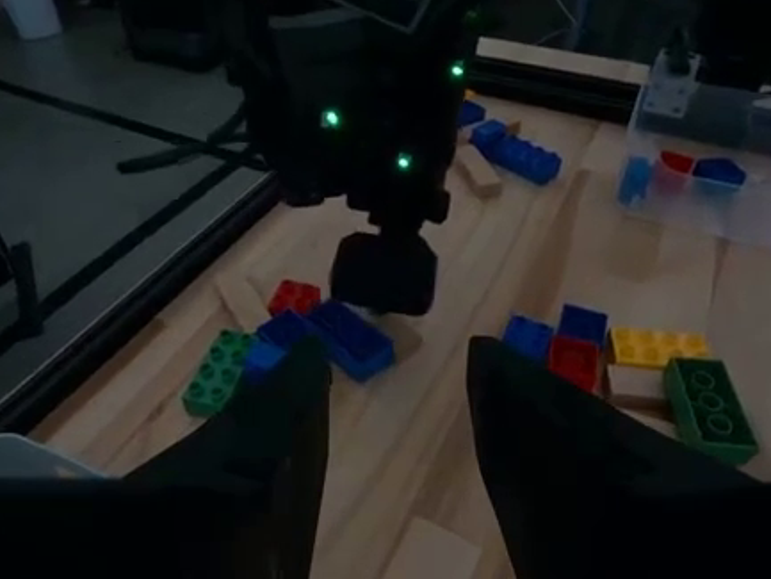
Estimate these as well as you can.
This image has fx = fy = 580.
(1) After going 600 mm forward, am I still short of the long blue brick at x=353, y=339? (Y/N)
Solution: N
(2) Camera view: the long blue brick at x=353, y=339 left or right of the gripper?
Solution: left
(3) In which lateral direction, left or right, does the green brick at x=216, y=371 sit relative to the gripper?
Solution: left
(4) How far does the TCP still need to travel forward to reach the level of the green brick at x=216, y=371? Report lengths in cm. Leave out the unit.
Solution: 25.3
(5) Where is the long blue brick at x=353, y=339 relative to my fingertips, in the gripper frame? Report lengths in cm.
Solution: 1.1 left, 13.3 down, 27.6 forward
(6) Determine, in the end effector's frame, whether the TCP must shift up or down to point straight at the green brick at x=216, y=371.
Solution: down
